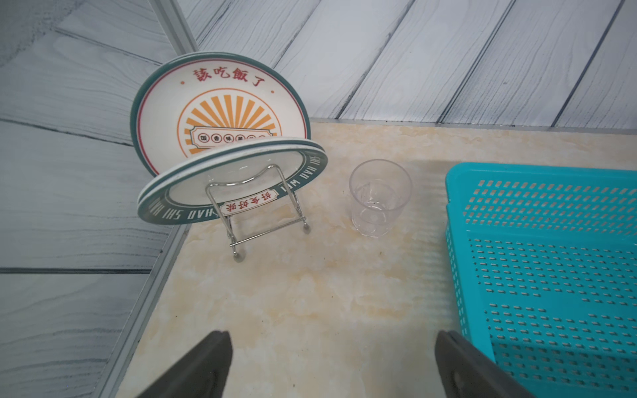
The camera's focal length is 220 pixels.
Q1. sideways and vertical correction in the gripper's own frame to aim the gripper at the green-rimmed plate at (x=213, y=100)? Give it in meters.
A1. Left by 0.125 meters and up by 0.078 meters.

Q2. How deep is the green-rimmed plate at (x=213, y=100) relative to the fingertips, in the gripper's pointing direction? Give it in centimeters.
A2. 20.9 centimeters.

